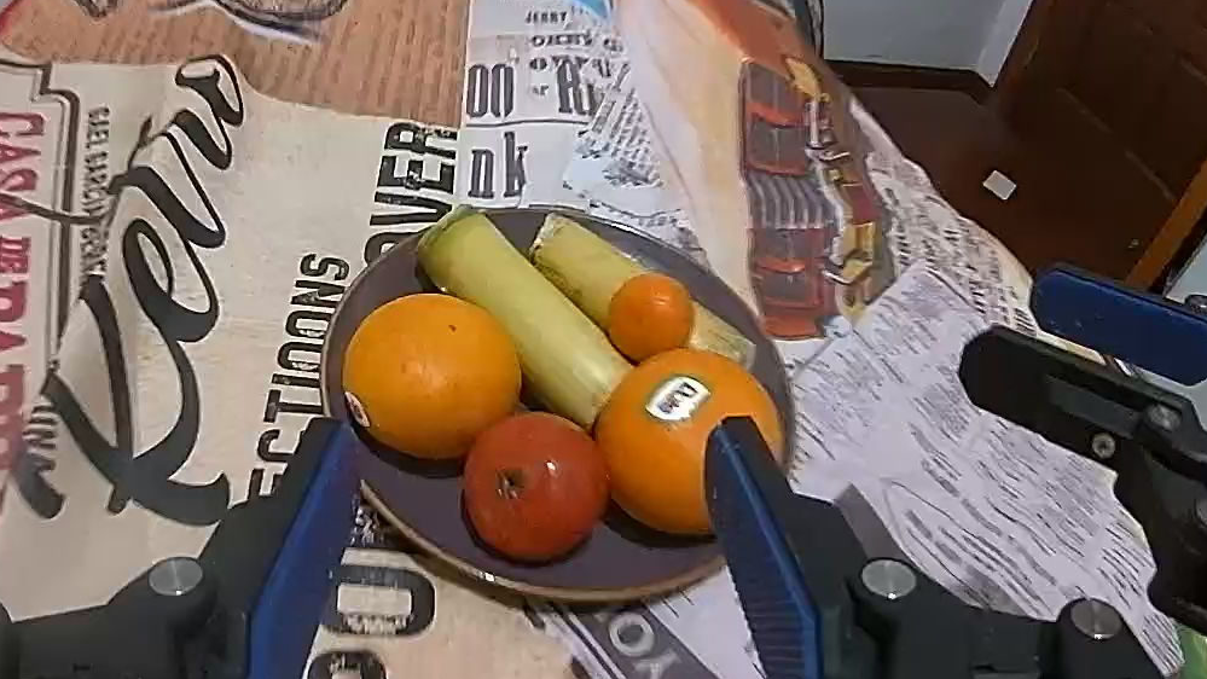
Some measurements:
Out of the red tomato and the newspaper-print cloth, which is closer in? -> red tomato
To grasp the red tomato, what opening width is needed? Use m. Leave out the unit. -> 0.047
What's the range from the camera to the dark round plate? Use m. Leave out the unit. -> 0.240
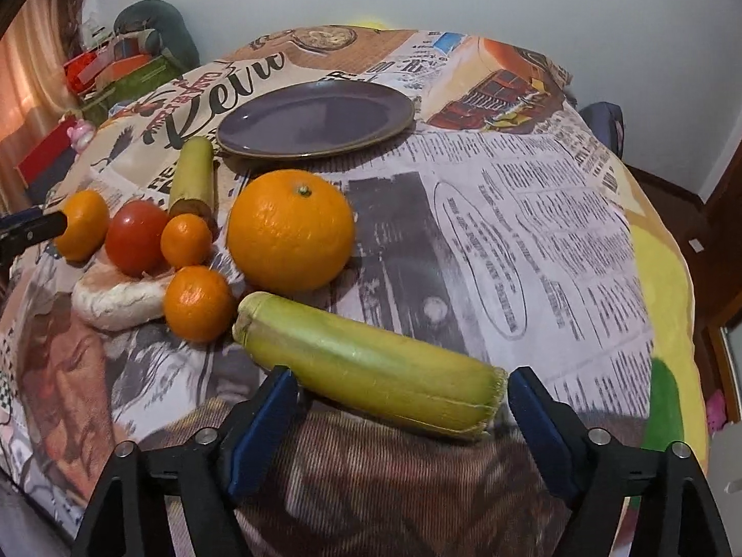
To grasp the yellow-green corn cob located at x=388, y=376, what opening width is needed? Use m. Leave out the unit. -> 0.032
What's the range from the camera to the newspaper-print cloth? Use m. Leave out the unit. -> 0.190
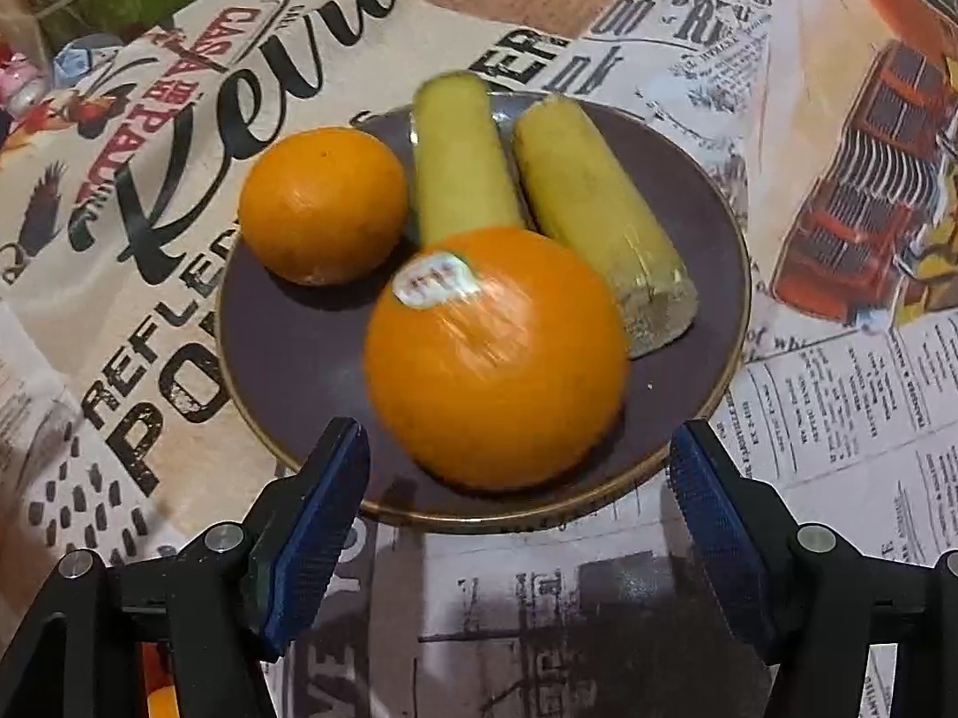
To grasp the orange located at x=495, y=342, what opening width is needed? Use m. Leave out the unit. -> 0.064
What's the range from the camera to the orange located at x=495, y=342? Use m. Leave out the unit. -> 0.119
